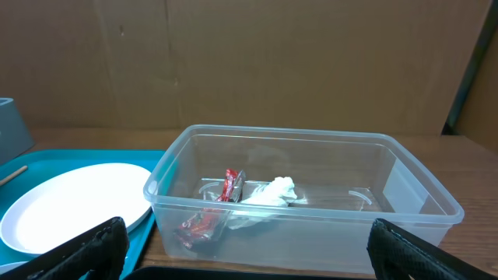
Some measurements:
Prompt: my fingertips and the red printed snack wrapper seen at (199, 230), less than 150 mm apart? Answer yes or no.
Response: No

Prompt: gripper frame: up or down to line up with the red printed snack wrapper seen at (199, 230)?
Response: Down

